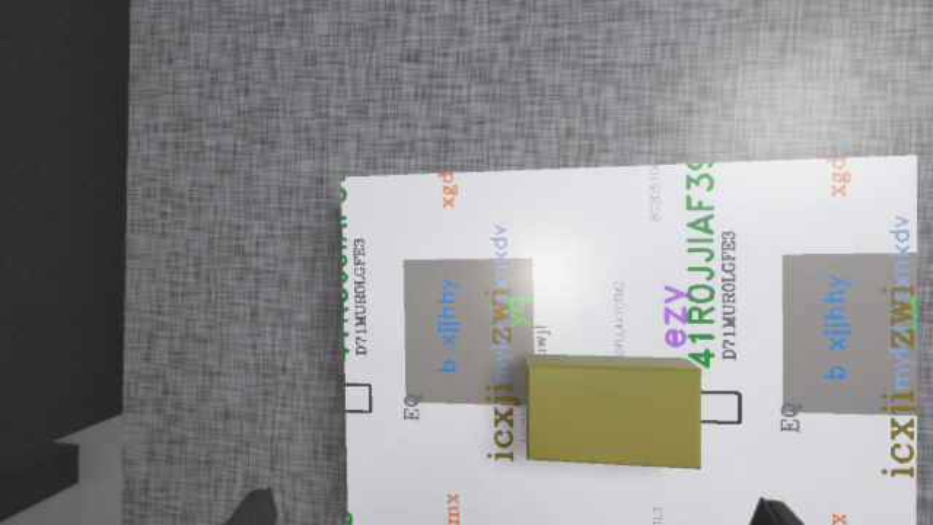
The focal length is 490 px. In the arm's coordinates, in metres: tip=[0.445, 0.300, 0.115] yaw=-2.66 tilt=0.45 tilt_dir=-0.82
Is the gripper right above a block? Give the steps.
Block: pixel (614, 410)
Going straight down, the gripper lands at: (523, 380)
Offset right in the picture ~ 0.032 m
Offset up in the picture ~ -0.003 m
Picture right, in the arm's axes = (cos(yaw), sin(yaw)) = (cos(-2.66), sin(-2.66)) = (-0.886, -0.463)
Picture up, in the arm's axes = (-sin(yaw), cos(yaw)) = (0.463, -0.886)
Move = offset right * picture right + offset up * picture up = 0.032 * (-0.886, -0.463) + (-0.003) * (0.463, -0.886) = (-0.030, -0.012) m
Goal = tip + move = (0.445, 0.300) + (-0.030, -0.012) = (0.415, 0.288) m
Length of the move = sqrt((-0.030)**2 + (-0.012)**2) = 0.032 m
Lined up (within 0.02 m)? 0.032 >= 0.02, so no
